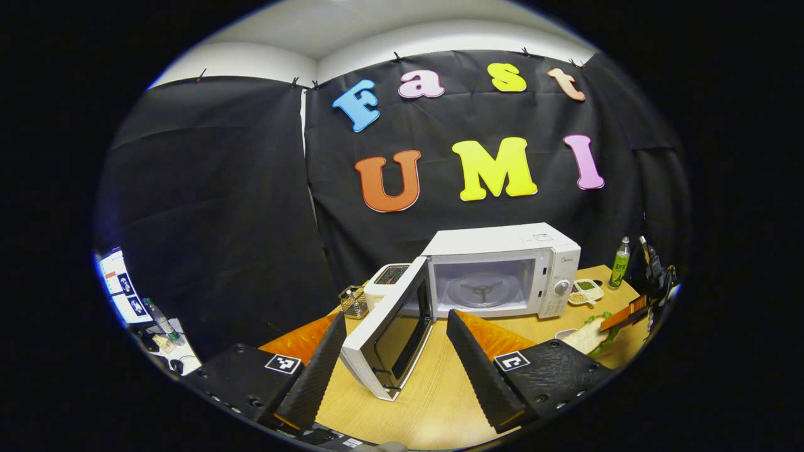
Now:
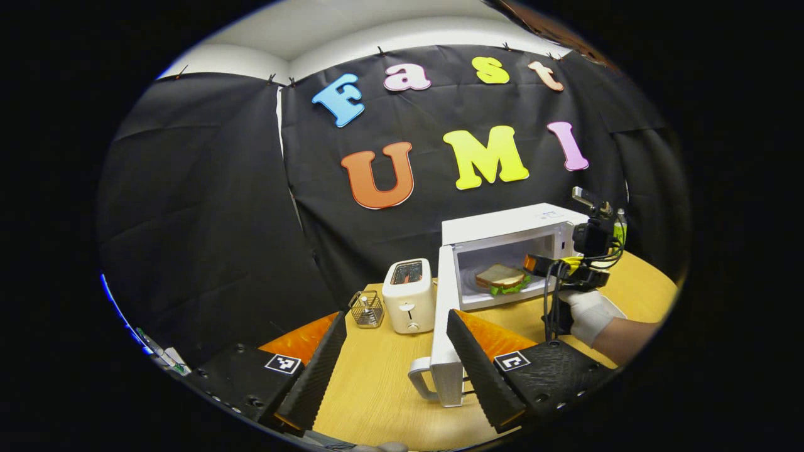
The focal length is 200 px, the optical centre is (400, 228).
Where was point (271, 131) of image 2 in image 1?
[294, 132]
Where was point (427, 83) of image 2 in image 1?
[440, 90]
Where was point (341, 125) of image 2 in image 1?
[357, 130]
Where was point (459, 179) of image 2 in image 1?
[464, 190]
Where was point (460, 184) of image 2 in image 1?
[464, 196]
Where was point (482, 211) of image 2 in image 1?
[483, 223]
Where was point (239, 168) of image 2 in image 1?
[262, 167]
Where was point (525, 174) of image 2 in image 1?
[533, 190]
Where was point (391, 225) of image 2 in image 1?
[394, 228]
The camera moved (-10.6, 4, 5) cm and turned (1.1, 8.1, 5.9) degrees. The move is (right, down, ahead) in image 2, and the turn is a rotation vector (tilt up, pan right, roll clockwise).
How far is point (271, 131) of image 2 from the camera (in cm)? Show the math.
In image 1: (294, 132)
Lens distortion: too large to triangulate
Depth by eye ≈ 65.0 cm
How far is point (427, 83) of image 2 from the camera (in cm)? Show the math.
In image 1: (440, 90)
Lens distortion: too large to triangulate
Depth by eye ≈ 68.2 cm
